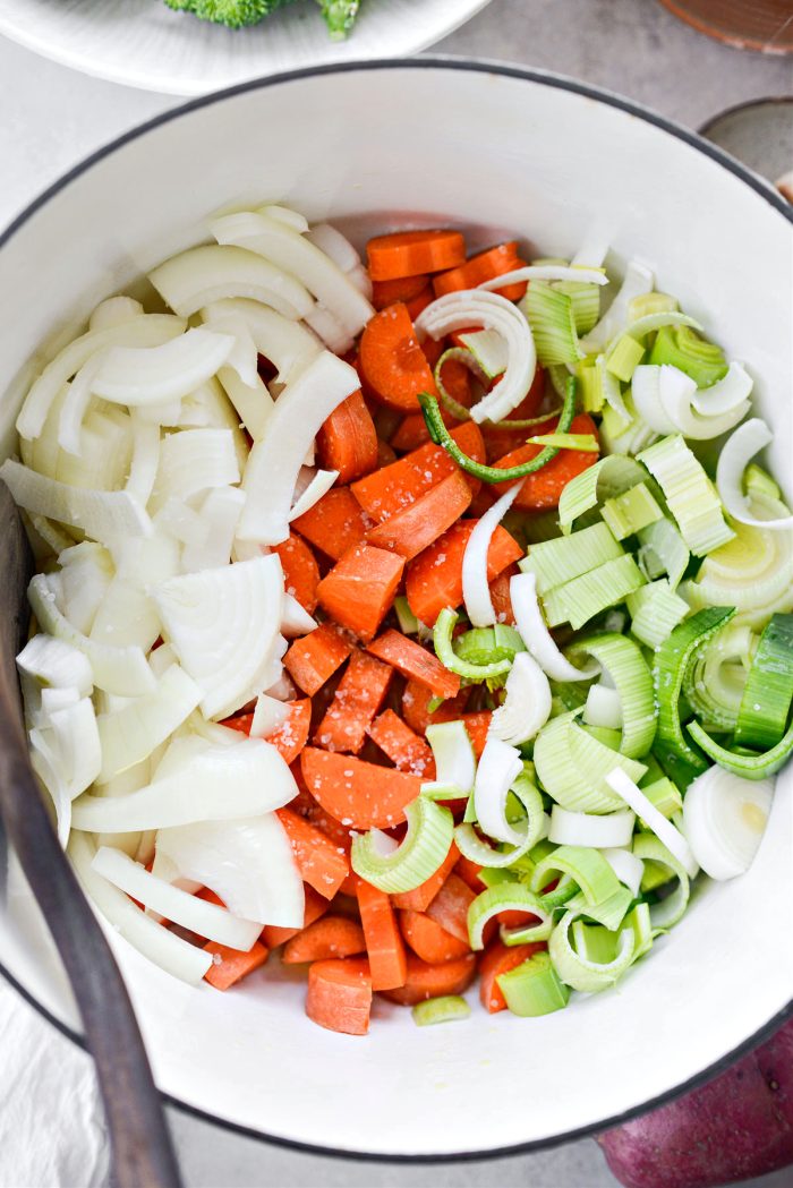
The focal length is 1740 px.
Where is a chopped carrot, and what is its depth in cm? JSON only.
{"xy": [414, 475], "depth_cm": 49.5}
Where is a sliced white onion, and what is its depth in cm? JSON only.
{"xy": [196, 789], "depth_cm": 46.9}
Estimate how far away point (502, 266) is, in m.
0.497
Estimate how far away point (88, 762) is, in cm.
46.0
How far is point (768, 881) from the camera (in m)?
0.473
